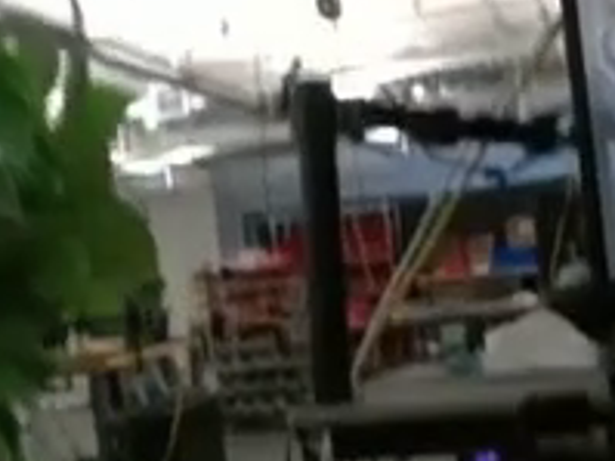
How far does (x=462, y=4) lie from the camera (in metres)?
5.268

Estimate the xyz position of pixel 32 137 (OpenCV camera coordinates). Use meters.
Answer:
(-0.072, -0.024, 0.284)

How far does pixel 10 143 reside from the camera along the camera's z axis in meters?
0.277

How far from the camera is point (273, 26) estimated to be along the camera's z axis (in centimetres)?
531.8

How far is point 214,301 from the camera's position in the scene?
438.9cm

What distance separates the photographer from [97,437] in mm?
4313

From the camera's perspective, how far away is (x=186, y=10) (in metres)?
5.237

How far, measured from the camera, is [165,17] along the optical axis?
524.1cm

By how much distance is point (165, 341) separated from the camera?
4.365 m

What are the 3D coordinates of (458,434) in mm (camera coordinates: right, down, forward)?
(184, 246, 1179)

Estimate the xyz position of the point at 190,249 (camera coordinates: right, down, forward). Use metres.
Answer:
(-0.531, 0.100, 4.838)

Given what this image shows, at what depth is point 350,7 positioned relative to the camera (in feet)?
17.388
